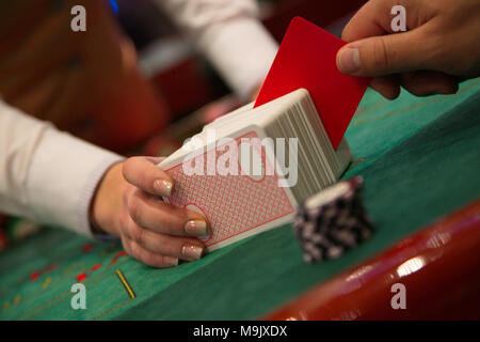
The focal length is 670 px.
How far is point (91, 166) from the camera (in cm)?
47.6
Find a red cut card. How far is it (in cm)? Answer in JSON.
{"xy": [315, 76], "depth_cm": 37.7}
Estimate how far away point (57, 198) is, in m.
0.497
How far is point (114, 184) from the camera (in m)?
0.458
